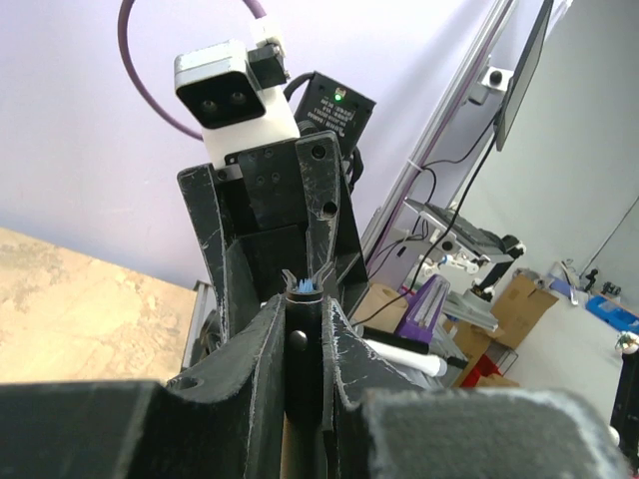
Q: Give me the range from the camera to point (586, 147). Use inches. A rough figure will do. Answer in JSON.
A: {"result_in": 92}
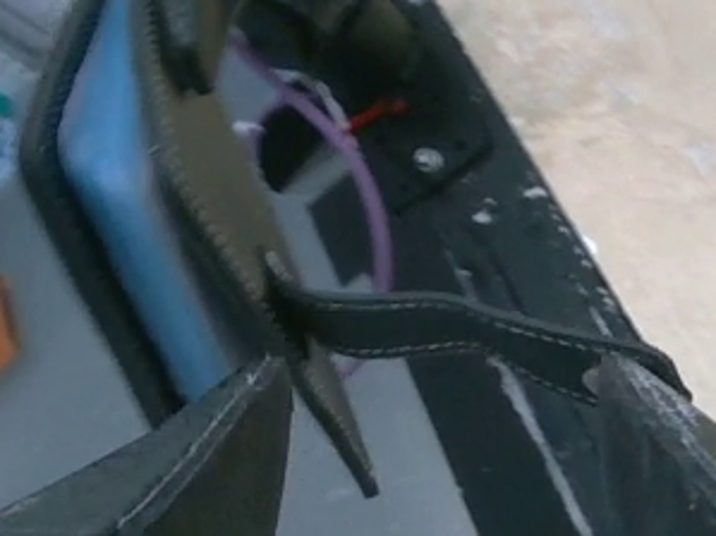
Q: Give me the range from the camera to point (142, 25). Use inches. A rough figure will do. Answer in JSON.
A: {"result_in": 7}
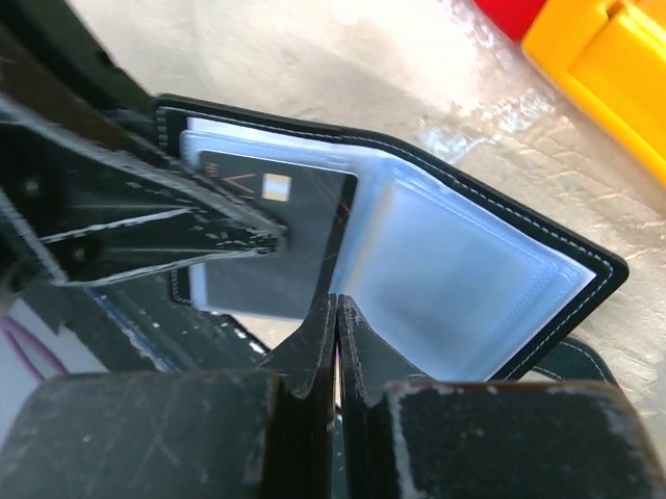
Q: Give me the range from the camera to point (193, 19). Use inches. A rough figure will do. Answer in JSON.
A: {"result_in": 8}
